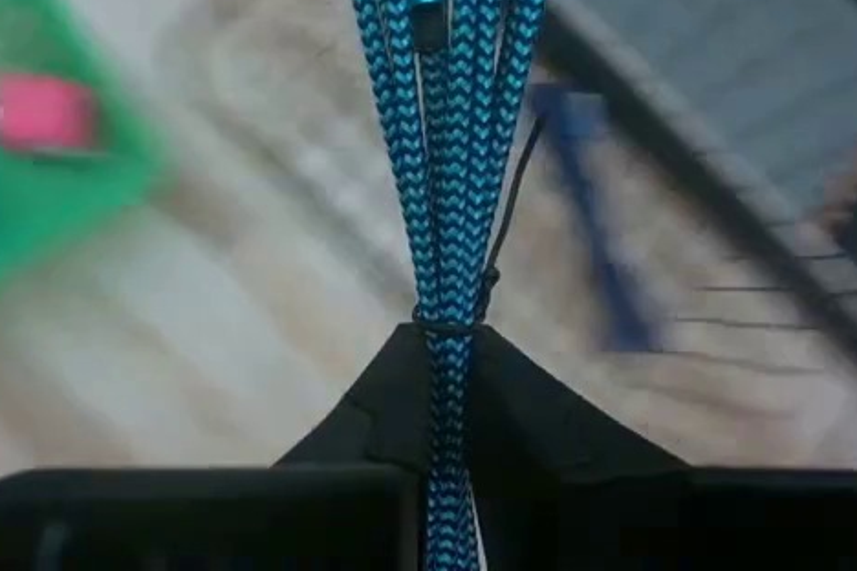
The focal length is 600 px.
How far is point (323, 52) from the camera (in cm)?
34.5
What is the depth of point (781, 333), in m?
0.356
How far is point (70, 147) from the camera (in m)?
0.285
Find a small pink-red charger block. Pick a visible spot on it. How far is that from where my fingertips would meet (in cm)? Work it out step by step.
Where the fingertips would meet: pixel (444, 347), depth ≈ 10.9 cm
Small pink-red charger block: pixel (37, 119), depth ≈ 28.0 cm
Ahead = object depth - fingertip depth = 28.0 - 10.9 = 17.1 cm
Right of the fingertips ≈ -17.6 cm
Down from the fingertips ≈ -7.9 cm
Distance = sqrt(ahead^2 + right^2 + down^2) = sqrt(17.1^2 + (-17.6)^2 + (-7.9)^2) = 25.8 cm
